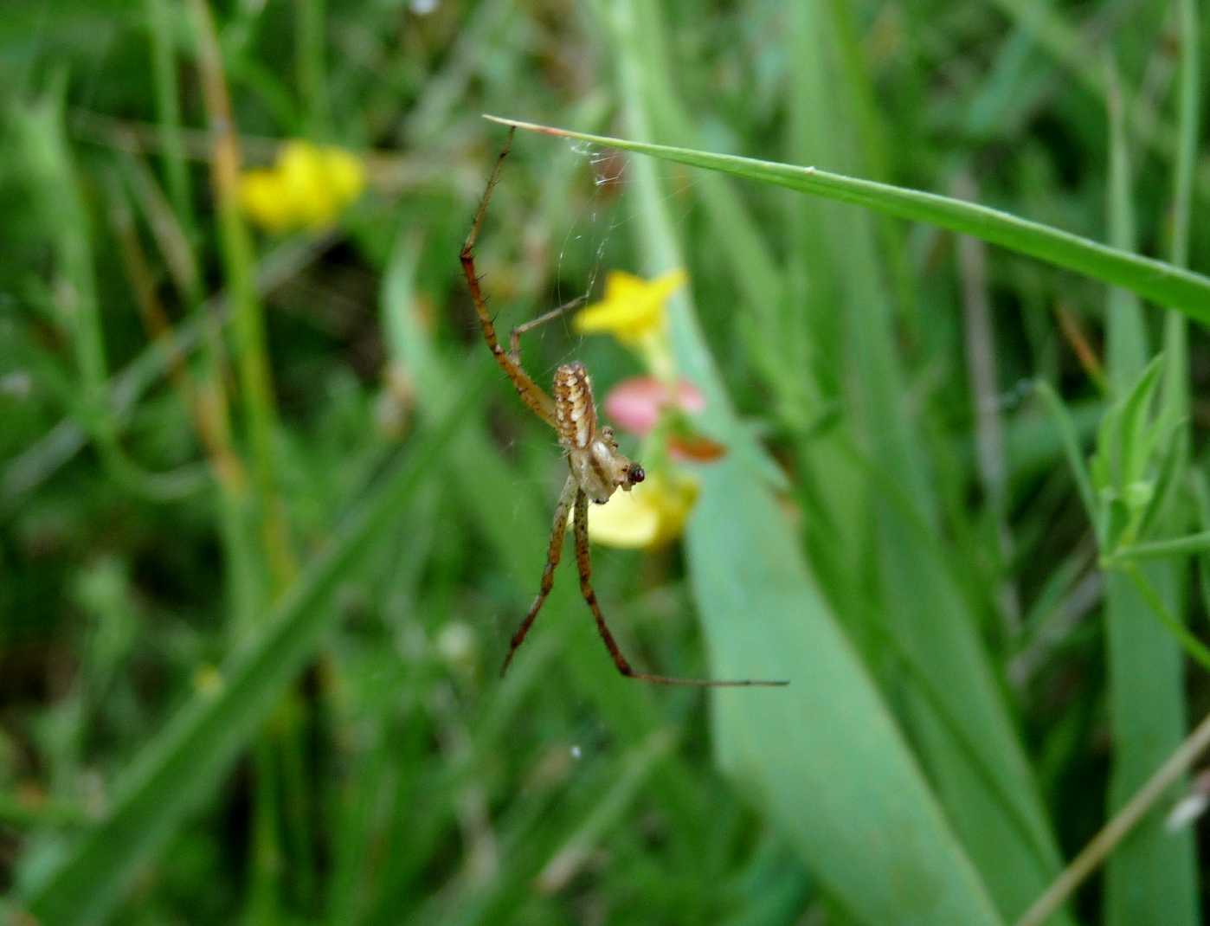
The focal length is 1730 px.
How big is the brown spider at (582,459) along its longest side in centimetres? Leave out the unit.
4
